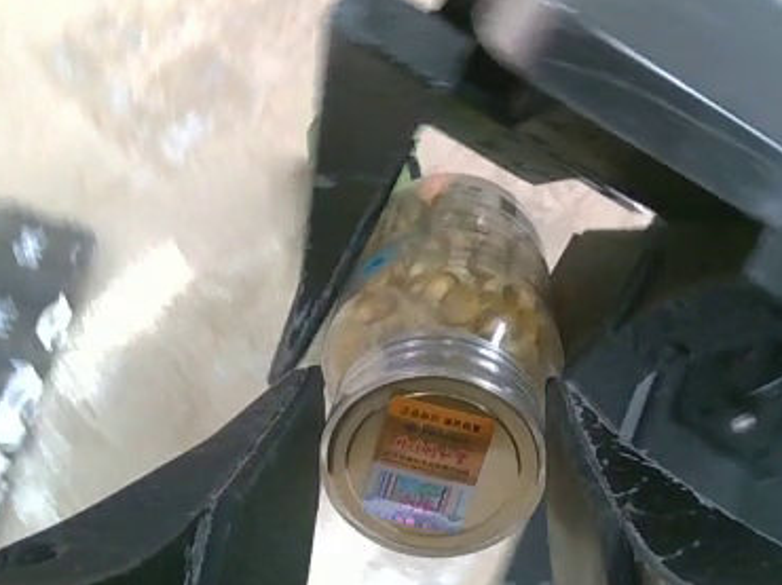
- grip width for the bottle seen at <444, 353> (cm): 5
- the bottle seen at <444, 353> z-depth (cm): 14
- the lid seen at <434, 465> distance from viewpoint (cm): 14
